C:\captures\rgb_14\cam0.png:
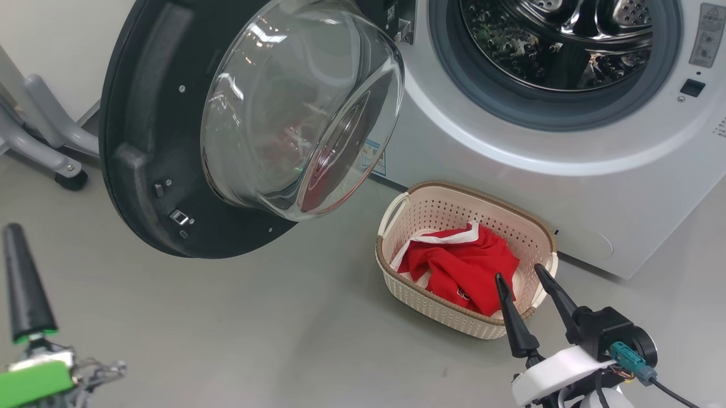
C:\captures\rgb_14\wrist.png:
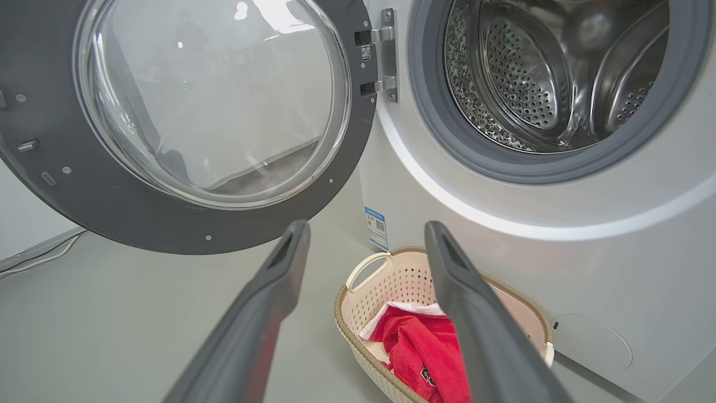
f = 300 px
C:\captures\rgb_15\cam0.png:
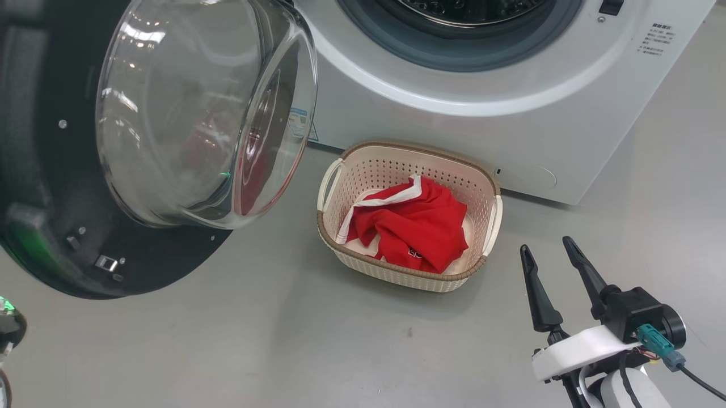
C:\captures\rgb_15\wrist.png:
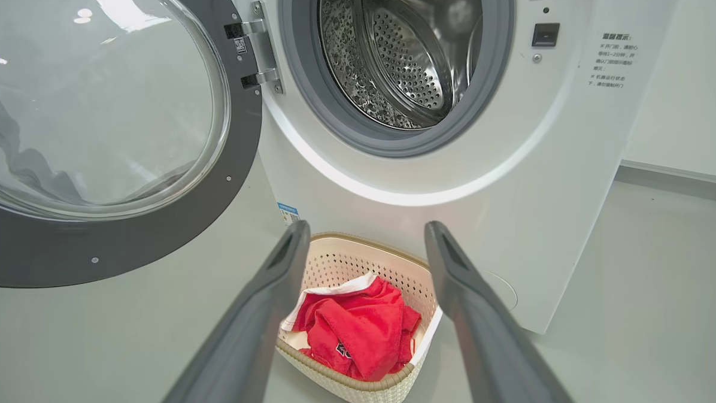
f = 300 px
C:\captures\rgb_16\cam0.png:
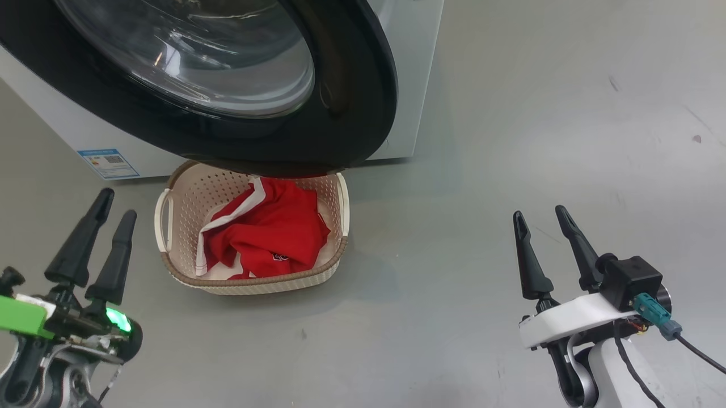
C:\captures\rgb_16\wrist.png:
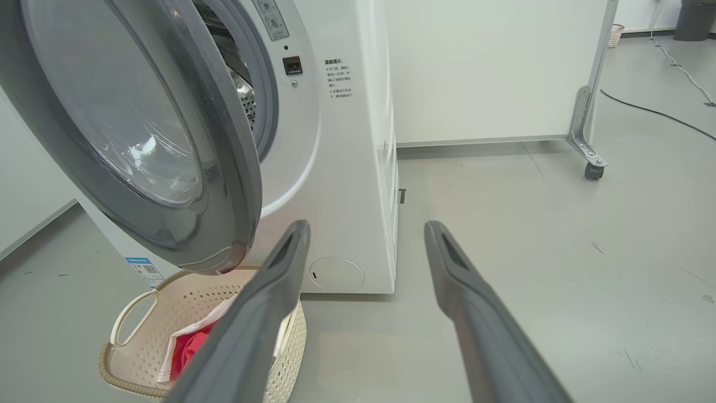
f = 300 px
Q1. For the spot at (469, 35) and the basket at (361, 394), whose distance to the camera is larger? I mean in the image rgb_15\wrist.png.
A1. the spot at (469, 35)

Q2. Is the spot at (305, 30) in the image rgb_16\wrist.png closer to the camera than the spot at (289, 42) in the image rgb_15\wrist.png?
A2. yes

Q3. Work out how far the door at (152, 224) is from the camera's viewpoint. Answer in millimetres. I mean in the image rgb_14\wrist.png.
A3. around 354 millimetres

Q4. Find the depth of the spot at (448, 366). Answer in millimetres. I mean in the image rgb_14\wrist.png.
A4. around 400 millimetres

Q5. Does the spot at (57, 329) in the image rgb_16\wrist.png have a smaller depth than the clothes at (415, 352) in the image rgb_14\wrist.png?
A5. no

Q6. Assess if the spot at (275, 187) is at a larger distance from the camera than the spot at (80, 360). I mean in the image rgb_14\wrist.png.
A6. no

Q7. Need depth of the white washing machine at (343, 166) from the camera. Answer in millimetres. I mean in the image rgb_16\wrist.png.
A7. around 443 millimetres

